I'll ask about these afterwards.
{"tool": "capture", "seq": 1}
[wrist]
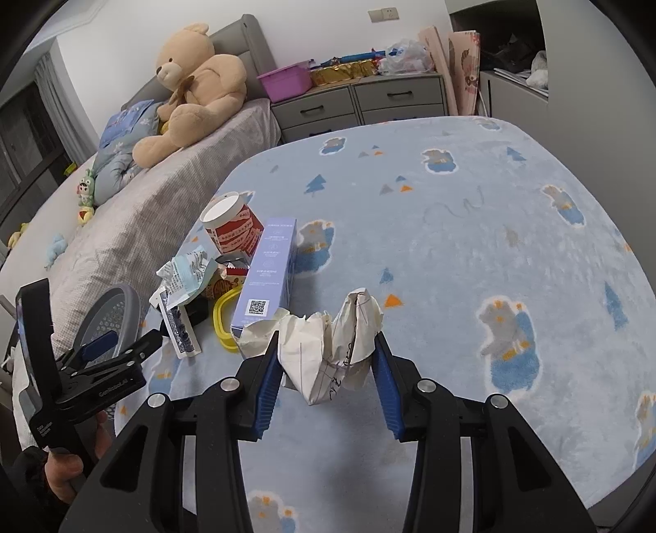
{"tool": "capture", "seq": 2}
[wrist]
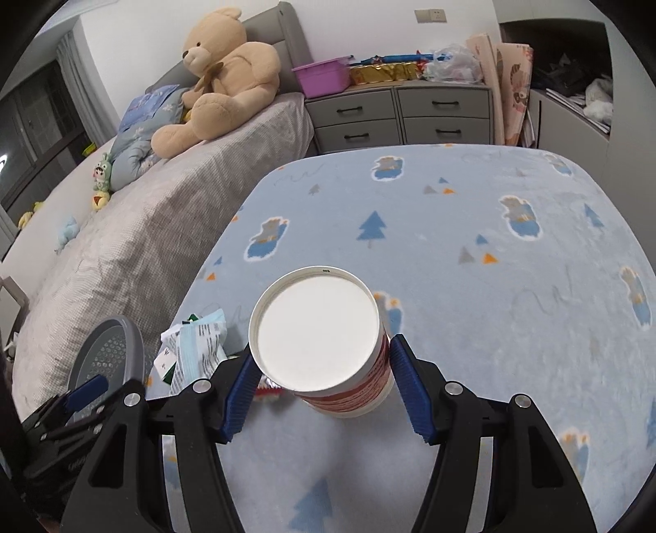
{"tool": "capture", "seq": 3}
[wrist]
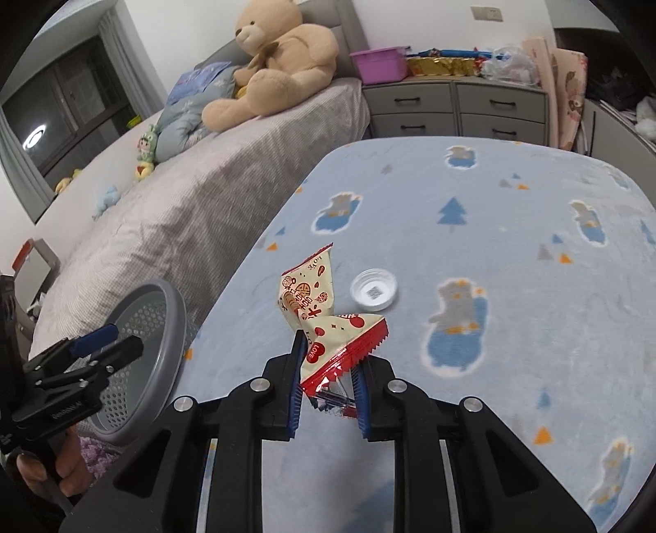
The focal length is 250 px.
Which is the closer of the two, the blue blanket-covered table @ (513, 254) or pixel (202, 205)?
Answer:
the blue blanket-covered table @ (513, 254)
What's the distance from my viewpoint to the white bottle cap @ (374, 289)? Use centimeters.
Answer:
23 cm
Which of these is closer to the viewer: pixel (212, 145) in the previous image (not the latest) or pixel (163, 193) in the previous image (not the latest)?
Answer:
pixel (163, 193) in the previous image (not the latest)
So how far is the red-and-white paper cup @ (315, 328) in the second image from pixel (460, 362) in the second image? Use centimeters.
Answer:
14 cm
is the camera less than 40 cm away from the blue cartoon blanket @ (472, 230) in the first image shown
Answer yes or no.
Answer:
yes
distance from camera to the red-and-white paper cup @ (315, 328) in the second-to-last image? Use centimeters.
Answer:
9 cm
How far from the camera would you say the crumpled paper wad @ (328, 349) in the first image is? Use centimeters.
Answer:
10 cm
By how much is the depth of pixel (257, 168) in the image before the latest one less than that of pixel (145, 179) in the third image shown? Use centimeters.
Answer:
32 cm
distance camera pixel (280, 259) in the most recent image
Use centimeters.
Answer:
30 cm
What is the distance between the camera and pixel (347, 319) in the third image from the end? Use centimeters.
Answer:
11 cm
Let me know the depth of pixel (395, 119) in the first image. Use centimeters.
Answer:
111 cm
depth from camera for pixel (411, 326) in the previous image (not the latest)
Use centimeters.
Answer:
21 cm
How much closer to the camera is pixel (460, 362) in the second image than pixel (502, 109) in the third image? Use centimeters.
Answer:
58 cm
